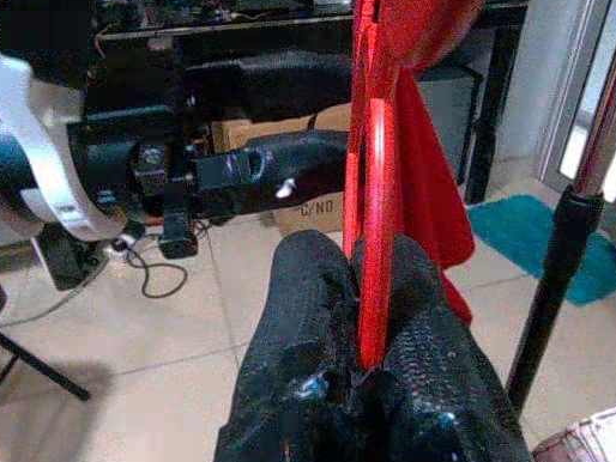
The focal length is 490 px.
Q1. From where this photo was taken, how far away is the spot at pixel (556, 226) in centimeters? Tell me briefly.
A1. It's roughly 40.9 cm from the lens.

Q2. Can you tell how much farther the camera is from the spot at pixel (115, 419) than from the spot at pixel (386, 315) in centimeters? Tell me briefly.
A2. Roughly 90.9 cm farther from the camera.

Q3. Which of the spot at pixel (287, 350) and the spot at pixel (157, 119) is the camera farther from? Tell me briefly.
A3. The more distant is the spot at pixel (157, 119).

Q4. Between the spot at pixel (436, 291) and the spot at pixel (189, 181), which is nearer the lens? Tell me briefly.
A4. Looks like the spot at pixel (436, 291).

